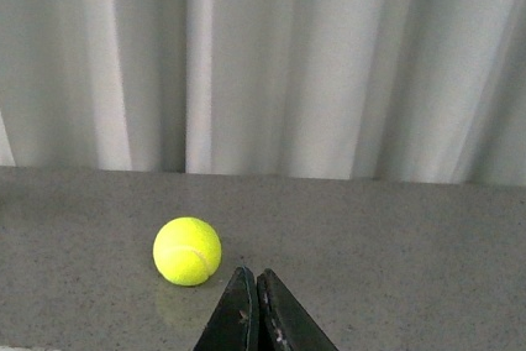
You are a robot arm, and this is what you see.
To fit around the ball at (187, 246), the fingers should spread 66mm.
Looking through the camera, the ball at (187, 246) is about 476mm away.
